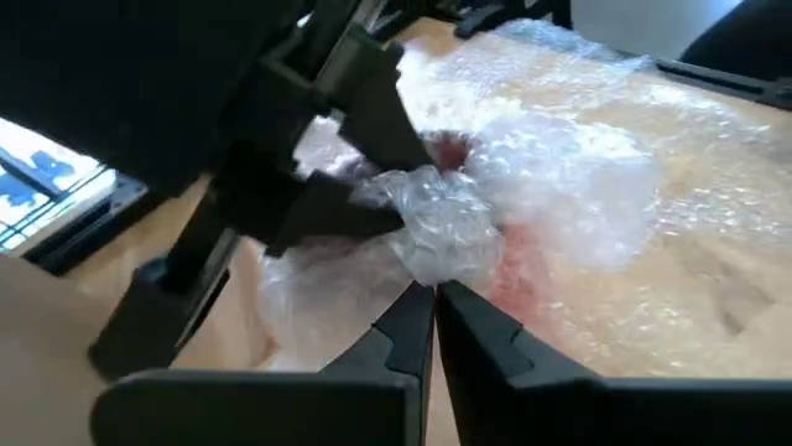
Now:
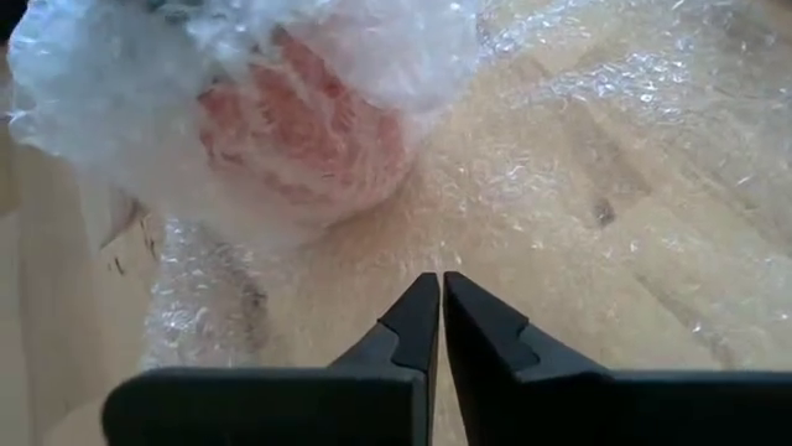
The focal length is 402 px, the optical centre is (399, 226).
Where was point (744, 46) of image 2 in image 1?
out of view
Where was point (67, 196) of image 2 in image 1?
[205, 334]
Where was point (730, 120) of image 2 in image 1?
out of view
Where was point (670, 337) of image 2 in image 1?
out of view
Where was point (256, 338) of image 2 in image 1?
out of view
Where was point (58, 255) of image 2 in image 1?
hidden
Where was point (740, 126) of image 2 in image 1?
out of view
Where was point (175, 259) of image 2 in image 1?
hidden
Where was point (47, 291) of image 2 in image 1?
hidden
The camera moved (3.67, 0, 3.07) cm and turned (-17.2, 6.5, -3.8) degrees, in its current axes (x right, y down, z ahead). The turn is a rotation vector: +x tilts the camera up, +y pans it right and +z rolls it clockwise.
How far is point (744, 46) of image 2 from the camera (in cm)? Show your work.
In image 1: out of view, so can't triangulate
Estimated depth: about 17.7 cm
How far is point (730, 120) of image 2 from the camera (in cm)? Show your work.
In image 1: out of view, so can't triangulate
Estimated depth: about 16.6 cm
